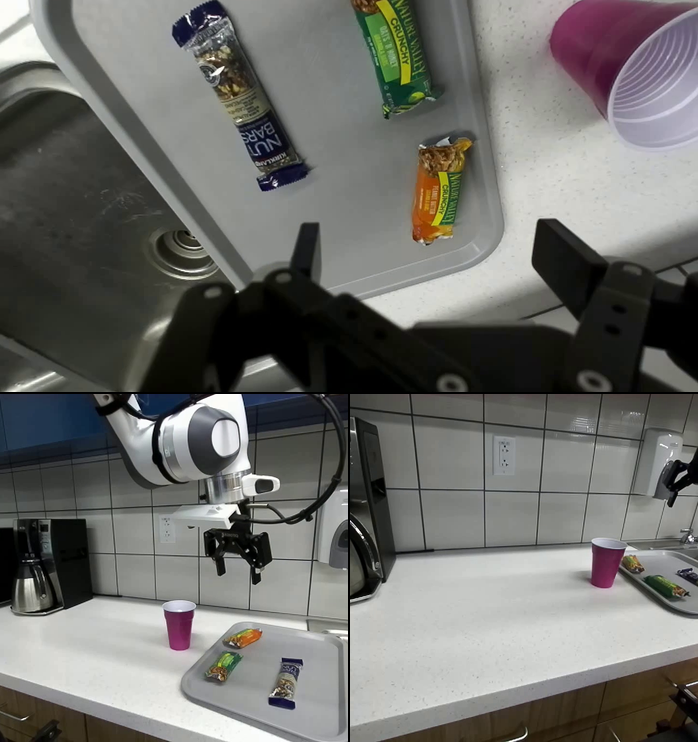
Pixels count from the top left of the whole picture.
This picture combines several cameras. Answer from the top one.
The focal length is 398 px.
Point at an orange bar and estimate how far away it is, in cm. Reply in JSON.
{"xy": [439, 190], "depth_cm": 38.1}
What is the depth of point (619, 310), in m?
0.09
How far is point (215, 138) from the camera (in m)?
0.36
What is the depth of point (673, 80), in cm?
28.4
